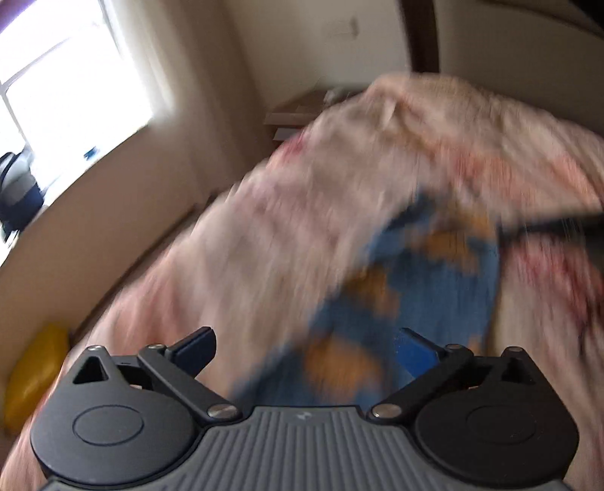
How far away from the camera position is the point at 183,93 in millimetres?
1190

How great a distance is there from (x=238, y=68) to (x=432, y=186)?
1.491m

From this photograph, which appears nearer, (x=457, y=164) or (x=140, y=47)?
(x=457, y=164)

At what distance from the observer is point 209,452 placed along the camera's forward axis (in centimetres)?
4.7

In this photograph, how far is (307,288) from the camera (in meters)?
0.328

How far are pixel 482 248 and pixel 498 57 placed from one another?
2.274ft

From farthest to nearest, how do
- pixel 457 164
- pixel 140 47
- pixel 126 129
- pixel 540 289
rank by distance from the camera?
pixel 126 129 > pixel 140 47 > pixel 457 164 > pixel 540 289

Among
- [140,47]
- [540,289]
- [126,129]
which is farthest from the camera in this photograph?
[126,129]

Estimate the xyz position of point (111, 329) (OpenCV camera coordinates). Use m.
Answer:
(-0.281, 0.099, 0.332)

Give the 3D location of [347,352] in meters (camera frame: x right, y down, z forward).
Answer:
(0.043, 0.092, 0.270)

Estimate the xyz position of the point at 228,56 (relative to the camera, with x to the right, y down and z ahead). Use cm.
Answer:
(-42.9, -115.8, 124.1)

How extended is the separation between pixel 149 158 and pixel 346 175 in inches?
53.76

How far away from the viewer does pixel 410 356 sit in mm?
111

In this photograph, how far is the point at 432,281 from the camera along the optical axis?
29.6 cm

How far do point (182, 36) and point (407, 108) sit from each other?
1268 mm

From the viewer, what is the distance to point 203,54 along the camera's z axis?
1.137m

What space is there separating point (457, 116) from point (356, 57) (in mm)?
789

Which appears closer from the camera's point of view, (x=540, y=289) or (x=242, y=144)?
(x=540, y=289)

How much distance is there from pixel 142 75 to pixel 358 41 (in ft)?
3.577

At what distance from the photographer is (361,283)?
0.315 m

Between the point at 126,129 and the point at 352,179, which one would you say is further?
the point at 126,129

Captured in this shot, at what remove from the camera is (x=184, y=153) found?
4.711ft

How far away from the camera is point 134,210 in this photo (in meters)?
1.371
